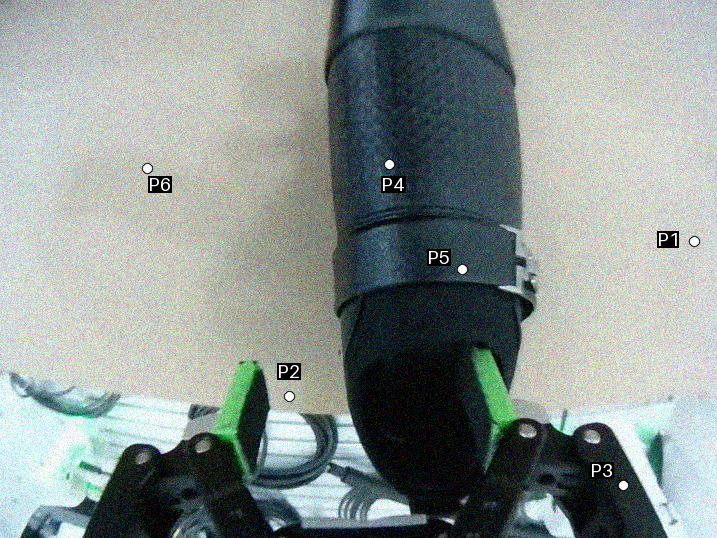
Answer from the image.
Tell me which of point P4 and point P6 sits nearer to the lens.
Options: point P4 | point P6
point P4

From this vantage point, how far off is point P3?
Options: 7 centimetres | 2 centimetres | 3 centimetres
7 centimetres

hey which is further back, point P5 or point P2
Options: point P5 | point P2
point P2

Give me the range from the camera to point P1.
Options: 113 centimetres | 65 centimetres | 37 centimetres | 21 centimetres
21 centimetres

